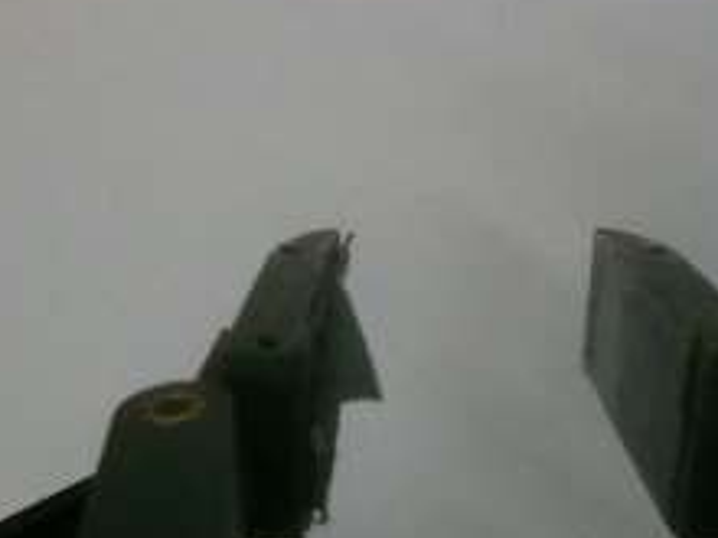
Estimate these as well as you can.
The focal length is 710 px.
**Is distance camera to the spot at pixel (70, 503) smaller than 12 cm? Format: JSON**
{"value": true}

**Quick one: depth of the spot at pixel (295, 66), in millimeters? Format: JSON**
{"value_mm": 203}

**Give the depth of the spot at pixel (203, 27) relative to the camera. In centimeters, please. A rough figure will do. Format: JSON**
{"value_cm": 22}

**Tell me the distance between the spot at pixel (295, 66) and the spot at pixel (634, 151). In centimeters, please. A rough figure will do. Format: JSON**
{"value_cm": 10}

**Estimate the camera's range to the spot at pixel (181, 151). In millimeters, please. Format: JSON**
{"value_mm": 206}

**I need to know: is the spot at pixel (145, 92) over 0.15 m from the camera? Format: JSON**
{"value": true}

